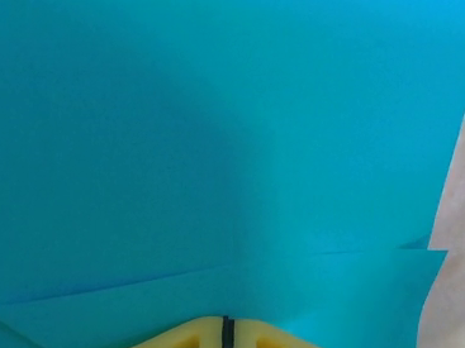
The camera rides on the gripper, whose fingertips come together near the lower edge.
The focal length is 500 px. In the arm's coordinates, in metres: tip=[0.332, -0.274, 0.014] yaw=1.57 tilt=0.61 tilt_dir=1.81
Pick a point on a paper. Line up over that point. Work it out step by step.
Paper: pixel (232, 85)
Spot straight below the gripper: (222, 340)
Error right in the image ≈ 0.001 m
Error up in the image ≈ 0.048 m
Image right, in the arm's axes = (cos(yaw), sin(yaw)) = (cos(1.57), sin(1.57)) = (0.001, 1.000)
Image up, in the arm's axes = (-sin(yaw), cos(yaw)) = (-1.000, 0.001)
Move = error right × image right + error up × image up = 0.001 × (0.001, 1.000) + 0.048 × (-1.000, 0.001) = (-0.048, 0.001) m
Goal = tip + move = (0.332, -0.274) + (-0.048, 0.001) = (0.284, -0.273) m
Length of the move = √((-0.048)² + 0.001²) = 0.048 m
Lined up before moving (within 0.02 m)? 0.048 ≥ 0.02, so no
